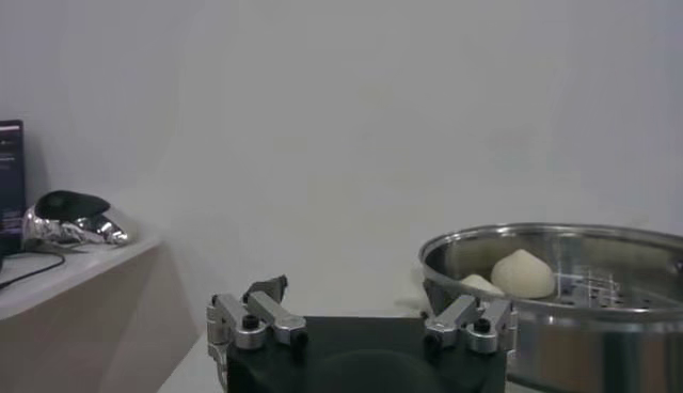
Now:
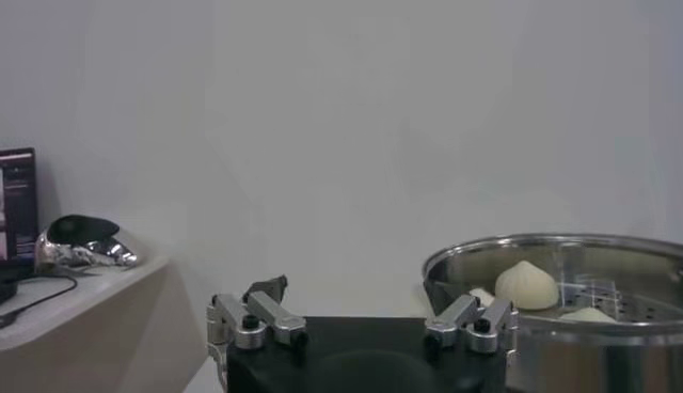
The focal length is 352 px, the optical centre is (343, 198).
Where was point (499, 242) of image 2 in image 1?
[498, 231]
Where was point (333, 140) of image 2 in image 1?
[332, 123]
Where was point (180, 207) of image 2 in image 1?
[174, 187]
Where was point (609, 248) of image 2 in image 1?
[608, 239]
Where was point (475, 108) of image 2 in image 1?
[477, 96]
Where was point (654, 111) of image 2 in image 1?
[657, 105]
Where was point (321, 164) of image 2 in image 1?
[319, 148]
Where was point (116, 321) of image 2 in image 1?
[106, 301]
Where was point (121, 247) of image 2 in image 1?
[111, 225]
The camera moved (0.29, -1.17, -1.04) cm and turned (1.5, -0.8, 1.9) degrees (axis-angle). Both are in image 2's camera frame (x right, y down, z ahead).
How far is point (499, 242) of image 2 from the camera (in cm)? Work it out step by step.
Match in image 1: (498, 231)
Lens distortion: small
Corrected for the turn = (498, 231) rotated by (-1.5, 0.8, -1.9) degrees = (505, 235)
Parallax in y = 235 - 242 = -7 px, too small to triangulate
Estimated depth ~ 50.3 cm
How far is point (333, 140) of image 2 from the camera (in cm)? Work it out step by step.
Match in image 1: (332, 123)
Lens distortion: small
Corrected for the turn = (332, 123) rotated by (-1.5, 0.8, -1.9) degrees = (335, 133)
Parallax in y = 133 - 140 = -7 px, too small to triangulate
Estimated depth ~ 70.4 cm
